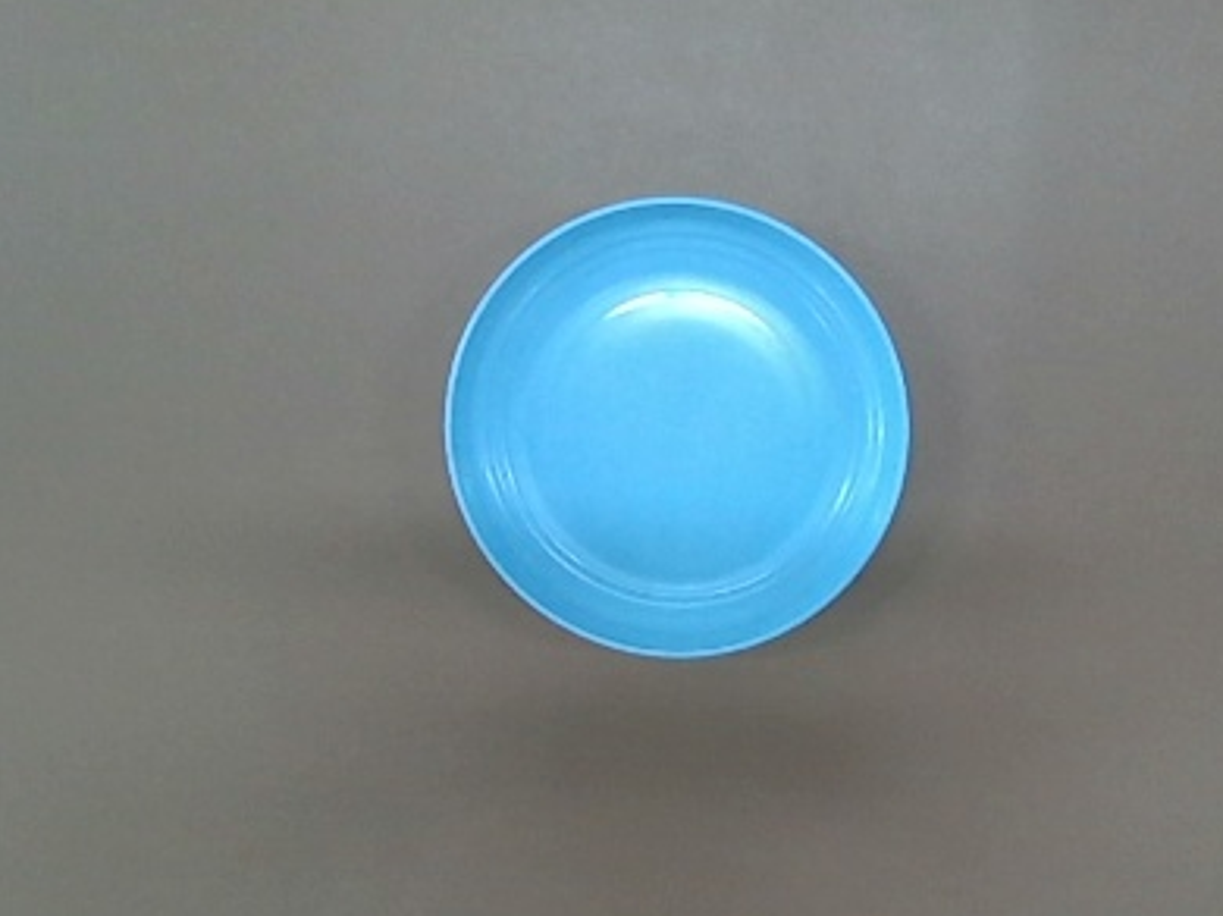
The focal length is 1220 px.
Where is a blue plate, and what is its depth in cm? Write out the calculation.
Position in the image: (672, 390)
Opposite edges: (446, 428), (907, 428)
Span in pixels = 907 - 446 = 461 px
True span ≈ 19.6 cm
Distance from the camera = focal length · true span / span in pixels = 1220 · 19.6 / 461 = 51.9 cm
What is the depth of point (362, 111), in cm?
51.2
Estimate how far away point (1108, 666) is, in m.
0.57
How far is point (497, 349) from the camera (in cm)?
51.7
